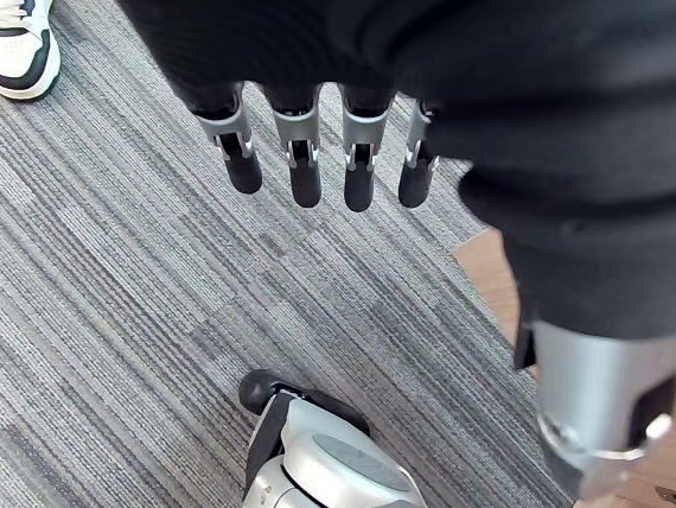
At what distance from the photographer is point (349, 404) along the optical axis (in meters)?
0.51

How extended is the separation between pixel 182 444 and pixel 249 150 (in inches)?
17.30

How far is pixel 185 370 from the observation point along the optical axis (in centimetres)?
47.5

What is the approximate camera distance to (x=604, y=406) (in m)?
0.04

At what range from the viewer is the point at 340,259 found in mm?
571

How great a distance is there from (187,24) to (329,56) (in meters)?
0.02

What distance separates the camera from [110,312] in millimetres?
478

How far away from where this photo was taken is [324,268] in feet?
1.84

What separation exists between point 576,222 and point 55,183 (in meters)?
0.63

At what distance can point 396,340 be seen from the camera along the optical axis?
55.0 cm

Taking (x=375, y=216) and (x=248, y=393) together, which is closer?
(x=248, y=393)

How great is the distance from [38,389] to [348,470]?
1.380 feet

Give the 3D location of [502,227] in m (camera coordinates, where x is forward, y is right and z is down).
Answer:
(0.050, 0.023, -0.004)

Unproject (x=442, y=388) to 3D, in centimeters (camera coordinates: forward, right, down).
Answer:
(54.3, 16.3, 20.8)

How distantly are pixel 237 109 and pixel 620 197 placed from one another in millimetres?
104

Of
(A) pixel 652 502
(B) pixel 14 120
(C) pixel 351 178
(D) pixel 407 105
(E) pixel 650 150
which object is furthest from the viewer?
(D) pixel 407 105

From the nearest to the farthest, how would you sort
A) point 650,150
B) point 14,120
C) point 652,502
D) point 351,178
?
point 650,150
point 351,178
point 652,502
point 14,120

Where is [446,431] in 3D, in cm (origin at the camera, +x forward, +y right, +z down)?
(52.5, 16.3, 26.6)

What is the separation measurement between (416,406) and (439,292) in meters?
0.18

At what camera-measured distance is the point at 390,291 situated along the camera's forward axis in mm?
573

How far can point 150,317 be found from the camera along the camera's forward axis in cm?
48.5

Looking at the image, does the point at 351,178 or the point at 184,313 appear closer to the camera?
the point at 351,178

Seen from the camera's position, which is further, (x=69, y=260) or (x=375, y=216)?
(x=375, y=216)
